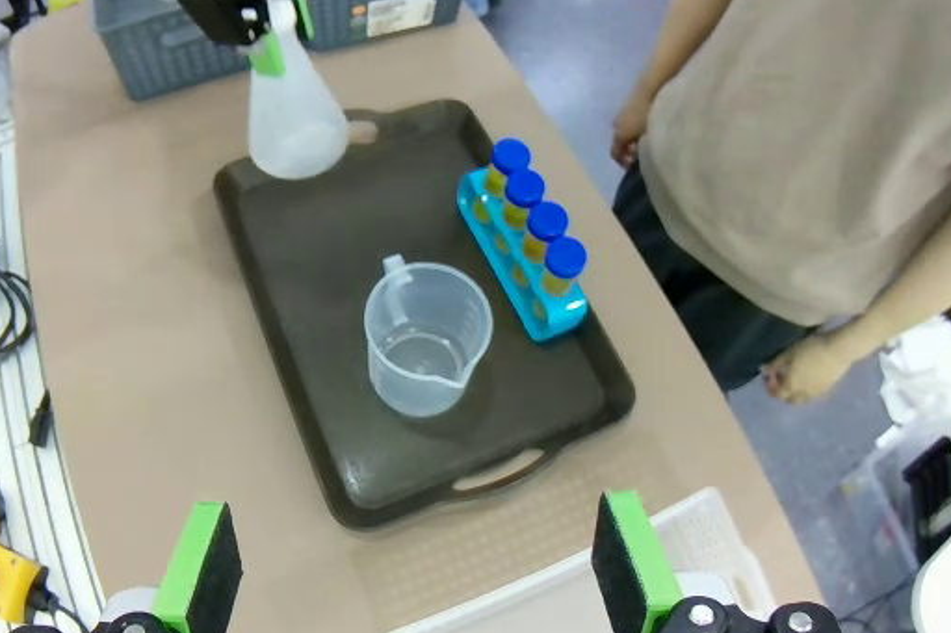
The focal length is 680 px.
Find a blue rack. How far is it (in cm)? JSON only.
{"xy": [547, 316], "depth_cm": 57.6}
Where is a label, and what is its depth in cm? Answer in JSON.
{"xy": [398, 12], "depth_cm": 75.4}
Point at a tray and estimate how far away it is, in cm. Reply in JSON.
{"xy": [312, 238], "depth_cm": 65.7}
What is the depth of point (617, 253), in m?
0.67
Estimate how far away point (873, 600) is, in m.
1.34
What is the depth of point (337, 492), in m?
0.54
